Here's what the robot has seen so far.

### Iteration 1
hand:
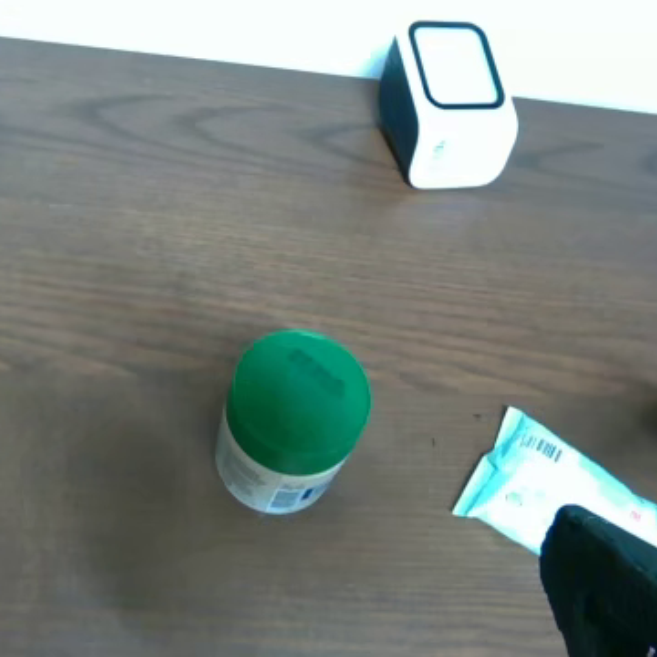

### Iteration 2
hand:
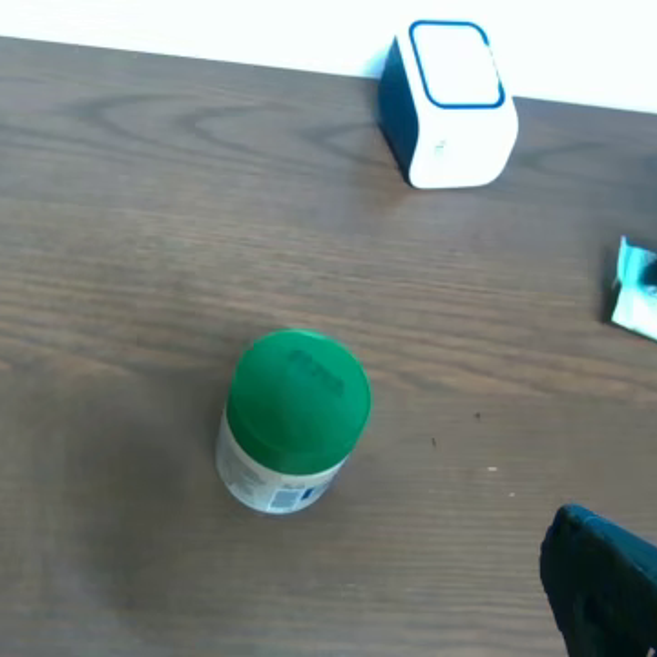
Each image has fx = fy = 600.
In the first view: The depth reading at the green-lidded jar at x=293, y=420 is 26 centimetres.
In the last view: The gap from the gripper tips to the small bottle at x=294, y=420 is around 17 centimetres.
